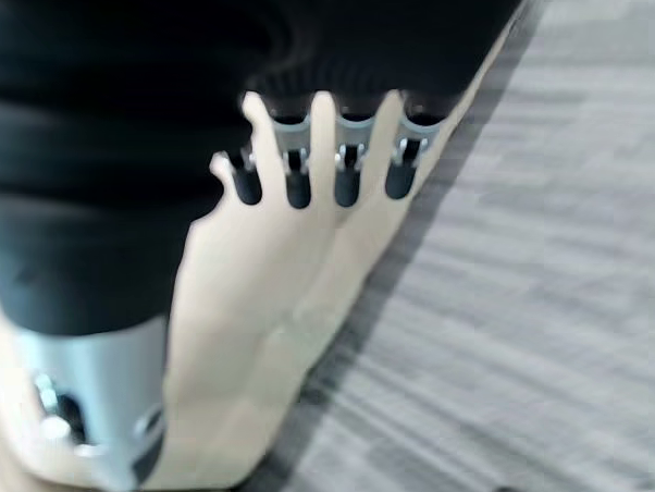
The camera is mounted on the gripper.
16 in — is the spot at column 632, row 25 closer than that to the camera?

no

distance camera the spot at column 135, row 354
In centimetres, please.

6.9

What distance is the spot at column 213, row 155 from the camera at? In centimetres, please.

6.3

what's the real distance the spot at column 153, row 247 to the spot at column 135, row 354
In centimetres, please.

2.4

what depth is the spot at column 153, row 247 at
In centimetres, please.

6.3

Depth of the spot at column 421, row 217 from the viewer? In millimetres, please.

728

